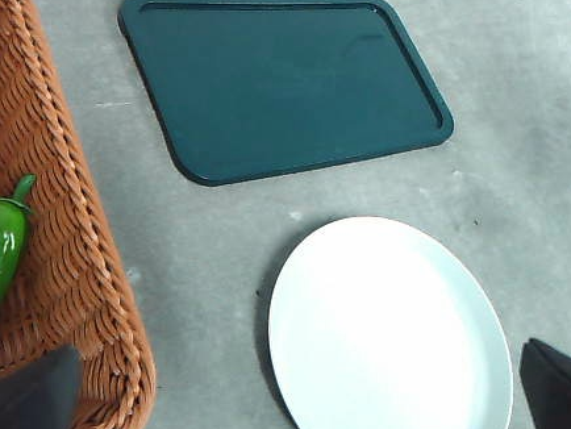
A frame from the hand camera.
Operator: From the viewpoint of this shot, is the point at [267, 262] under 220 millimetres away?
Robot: no
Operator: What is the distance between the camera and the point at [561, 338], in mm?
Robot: 483 millimetres
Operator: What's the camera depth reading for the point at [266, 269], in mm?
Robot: 400 millimetres
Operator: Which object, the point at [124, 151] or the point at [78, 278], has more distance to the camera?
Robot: the point at [124, 151]
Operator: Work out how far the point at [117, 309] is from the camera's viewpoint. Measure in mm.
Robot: 285 millimetres
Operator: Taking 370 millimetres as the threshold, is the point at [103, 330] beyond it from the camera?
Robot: no
